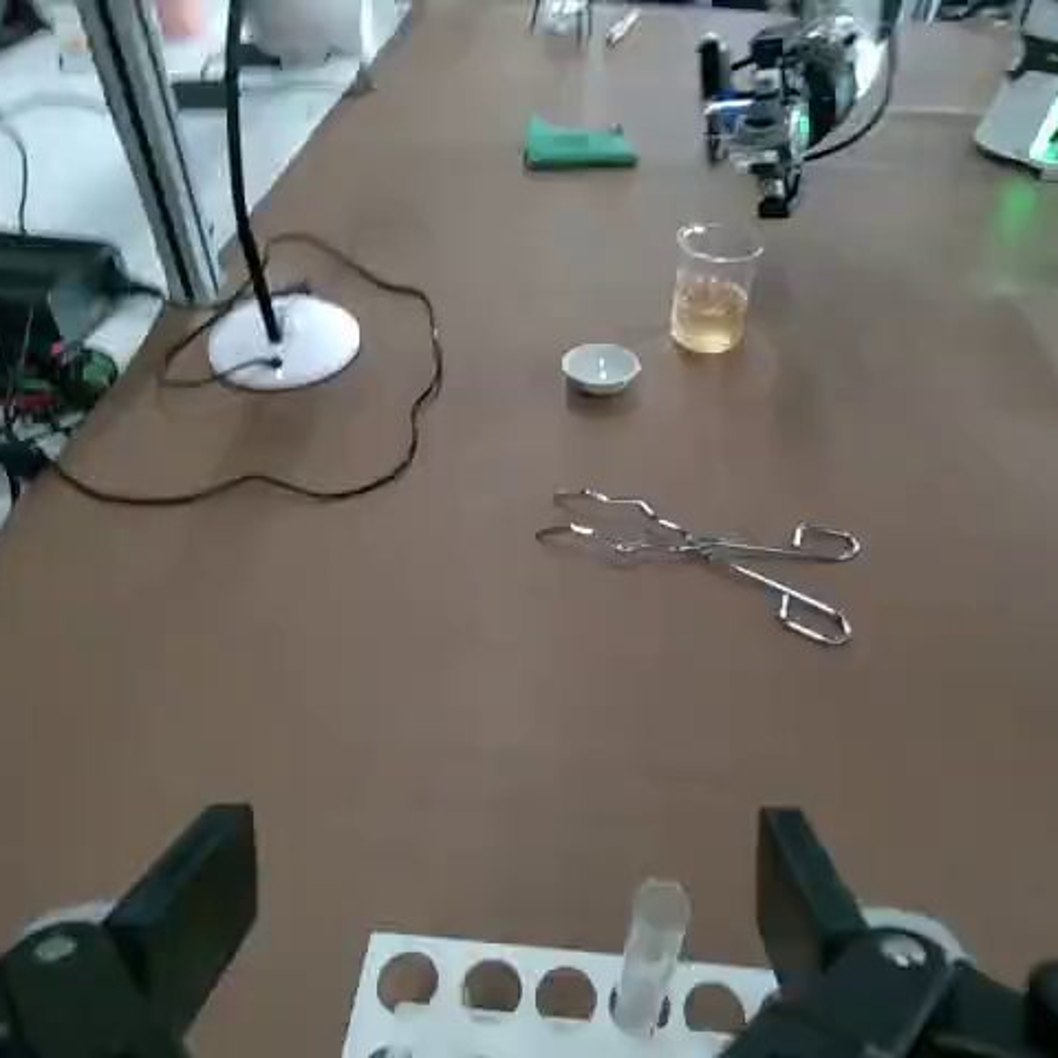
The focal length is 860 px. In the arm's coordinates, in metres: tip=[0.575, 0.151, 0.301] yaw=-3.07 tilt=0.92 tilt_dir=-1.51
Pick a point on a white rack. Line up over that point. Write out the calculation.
White rack: at (446, 981)
Where the gripper would land: below the image
Offset right in the image ≈ -0.034 m
Offset up in the image ≈ 0.037 m
Image right, in the arm's axes = (cos(yaw), sin(yaw)) = (cos(-3.07), sin(-3.07)) = (-0.997, -0.072)
Image up, in the arm's axes = (-sin(yaw), cos(yaw)) = (0.072, -0.997)
Move = offset right × image right + offset up × image up = -0.034 × (-0.997, -0.072) + 0.037 × (0.072, -0.997) = (0.037, -0.034) m
Target = tip + move = (0.575, 0.151) + (0.037, -0.034) = (0.612, 0.117) m
Distance to move = √(0.037² + (-0.034)²) = 0.050 m
Already lined up (within 0.02 m)? 0.050 ≥ 0.02, so no
